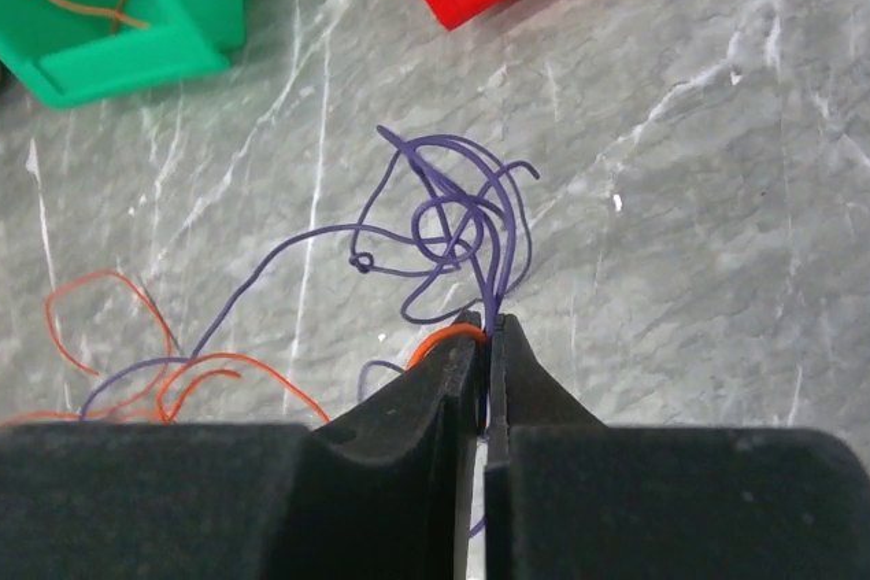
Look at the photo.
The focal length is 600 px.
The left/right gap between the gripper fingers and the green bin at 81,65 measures 21.8 cm left.
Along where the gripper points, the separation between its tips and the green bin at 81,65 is 18.8 cm.
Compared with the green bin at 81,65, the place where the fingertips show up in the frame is lower.
